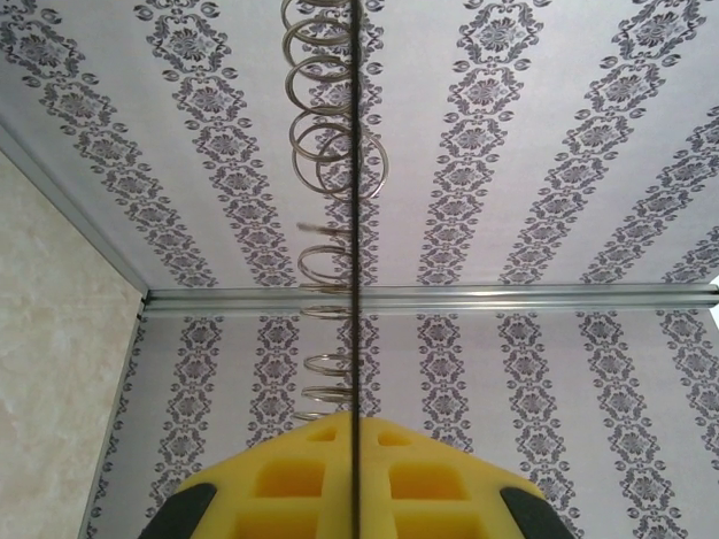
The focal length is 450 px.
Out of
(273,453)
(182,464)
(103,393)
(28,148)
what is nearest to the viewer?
(273,453)

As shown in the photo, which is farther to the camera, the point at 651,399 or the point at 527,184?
the point at 651,399

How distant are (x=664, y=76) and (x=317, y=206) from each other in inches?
15.48

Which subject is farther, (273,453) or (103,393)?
(103,393)

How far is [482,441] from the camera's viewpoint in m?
0.671

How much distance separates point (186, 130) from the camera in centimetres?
47.7

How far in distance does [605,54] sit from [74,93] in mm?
502

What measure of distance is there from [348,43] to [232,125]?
0.154m

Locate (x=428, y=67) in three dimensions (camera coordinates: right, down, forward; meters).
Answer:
(0.064, -0.186, 0.417)

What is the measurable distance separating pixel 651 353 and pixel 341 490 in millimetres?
829

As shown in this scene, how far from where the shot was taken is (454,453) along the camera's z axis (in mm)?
74

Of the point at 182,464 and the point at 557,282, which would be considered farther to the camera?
the point at 557,282

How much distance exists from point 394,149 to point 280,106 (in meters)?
0.133

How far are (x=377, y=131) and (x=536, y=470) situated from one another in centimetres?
52.5

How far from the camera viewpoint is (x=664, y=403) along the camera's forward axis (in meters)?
0.693

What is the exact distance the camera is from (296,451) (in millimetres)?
74

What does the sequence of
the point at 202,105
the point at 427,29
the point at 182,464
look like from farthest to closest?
the point at 182,464 → the point at 202,105 → the point at 427,29

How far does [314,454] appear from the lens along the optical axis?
2.88 inches

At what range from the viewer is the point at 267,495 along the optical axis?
0.072 metres

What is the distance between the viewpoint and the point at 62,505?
51.3cm

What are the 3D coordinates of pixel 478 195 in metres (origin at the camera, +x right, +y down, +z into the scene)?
(0.151, -0.093, 0.576)

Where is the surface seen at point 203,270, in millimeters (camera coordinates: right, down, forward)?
(-252, 2, 730)

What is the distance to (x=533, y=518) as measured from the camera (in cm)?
5.7
